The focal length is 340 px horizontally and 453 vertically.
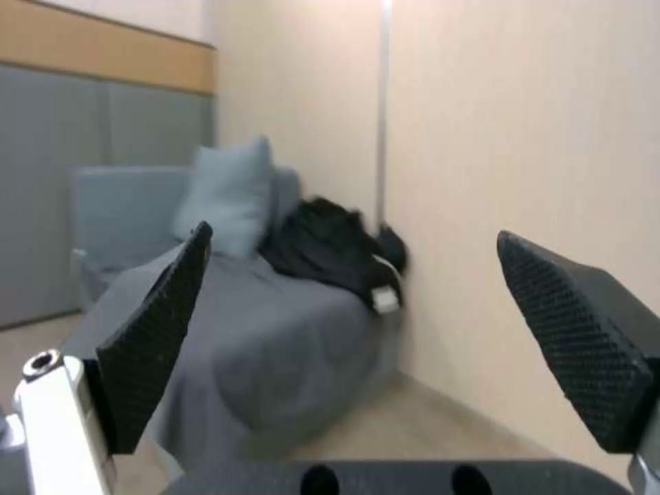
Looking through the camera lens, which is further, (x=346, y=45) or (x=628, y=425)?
(x=346, y=45)

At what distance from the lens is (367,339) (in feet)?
3.257

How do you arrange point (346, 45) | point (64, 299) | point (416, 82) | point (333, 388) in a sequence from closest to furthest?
point (333, 388)
point (416, 82)
point (346, 45)
point (64, 299)

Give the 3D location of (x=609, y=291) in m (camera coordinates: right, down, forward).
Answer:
(0.072, 0.008, 0.086)

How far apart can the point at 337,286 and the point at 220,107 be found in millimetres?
1384

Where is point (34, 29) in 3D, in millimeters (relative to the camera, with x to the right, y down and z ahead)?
(-1331, -743, 1496)

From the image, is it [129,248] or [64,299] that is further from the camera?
[64,299]

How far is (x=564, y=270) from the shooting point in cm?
9.3

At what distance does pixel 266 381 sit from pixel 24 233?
1.546 m

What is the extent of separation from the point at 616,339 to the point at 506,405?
40.22 inches

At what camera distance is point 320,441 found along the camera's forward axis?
906 millimetres

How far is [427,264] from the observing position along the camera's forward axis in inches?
42.86

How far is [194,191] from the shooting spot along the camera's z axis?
1574mm

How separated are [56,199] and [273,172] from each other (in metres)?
1.118

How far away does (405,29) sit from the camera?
42.48 inches

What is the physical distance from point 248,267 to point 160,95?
3.892 feet

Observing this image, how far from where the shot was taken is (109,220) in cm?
160.7

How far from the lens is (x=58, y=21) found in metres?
1.546

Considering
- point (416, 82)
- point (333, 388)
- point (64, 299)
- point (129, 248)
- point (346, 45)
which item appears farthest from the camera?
point (64, 299)

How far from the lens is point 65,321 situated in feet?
5.401

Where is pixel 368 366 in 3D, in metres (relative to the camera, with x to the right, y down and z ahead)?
(0.113, 0.266, 1.028)

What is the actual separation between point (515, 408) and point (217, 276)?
927mm

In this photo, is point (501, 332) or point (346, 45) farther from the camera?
point (346, 45)
